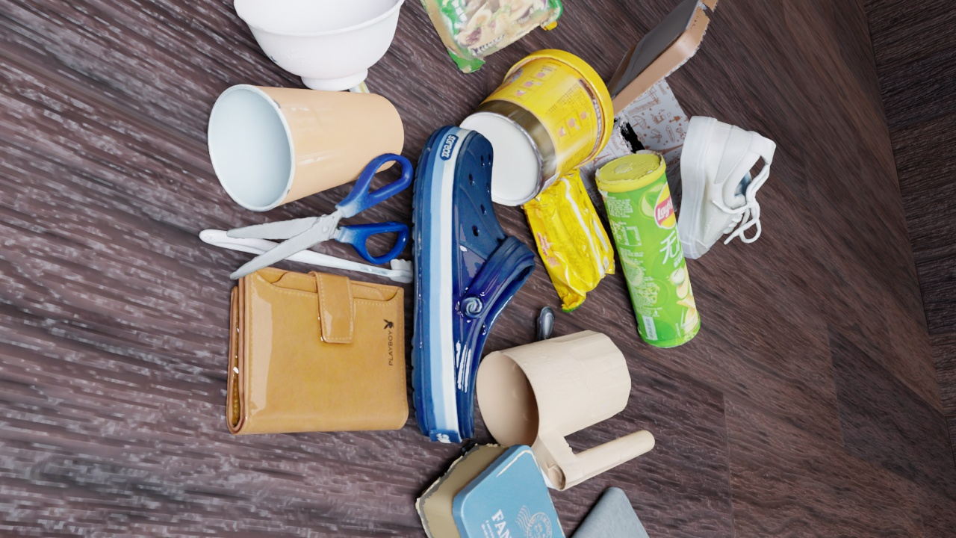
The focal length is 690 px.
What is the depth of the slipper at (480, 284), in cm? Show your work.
Edge pixels: (473, 130), (469, 438)
True size across the view ≈ 23.5 cm
Size in pixels = √((473 - 469)² + (438 - 130)²) = 308 px
Depth = focal length · true size / size in pixels = 690 · 23.5 / 308 = 52.6 cm
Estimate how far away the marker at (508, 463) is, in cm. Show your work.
Edge pixels: (482, 470), (554, 486)
True size across the view ≈ 6.3 cm
Size in pixels = √((554 - 482)² + (486 - 470)²) = 74 px
Depth = focal length · true size / size in pixels = 690 · 6.3 / 74 = 58.7 cm
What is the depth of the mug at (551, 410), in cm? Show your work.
Edge pixels: (536, 341), (587, 479)
True size across the view ≈ 12.2 cm
Size in pixels = √((587 - 536)² + (479 - 341)²) = 147 px
Depth = focal length · true size / size in pixels = 690 · 12.2 / 147 = 57.3 cm
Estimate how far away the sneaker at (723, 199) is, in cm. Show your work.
Edge pixels: (716, 119), (691, 259)
True size across the view ≈ 15.7 cm
Size in pixels = √((716 - 691)² + (259 - 119)²) = 142 px
Depth = focal length · true size / size in pixels = 690 · 15.7 / 142 = 76.3 cm
